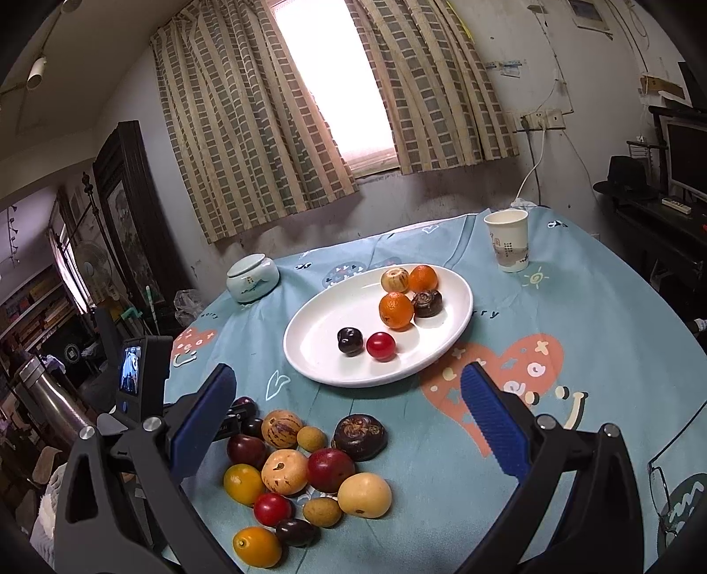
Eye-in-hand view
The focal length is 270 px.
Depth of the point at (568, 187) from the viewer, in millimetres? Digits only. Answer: 837
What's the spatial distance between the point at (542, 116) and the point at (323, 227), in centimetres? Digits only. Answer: 113.7
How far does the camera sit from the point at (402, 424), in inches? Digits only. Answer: 8.8
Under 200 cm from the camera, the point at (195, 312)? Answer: Yes
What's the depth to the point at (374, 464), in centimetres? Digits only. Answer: 19.6
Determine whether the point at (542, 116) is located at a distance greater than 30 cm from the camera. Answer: Yes
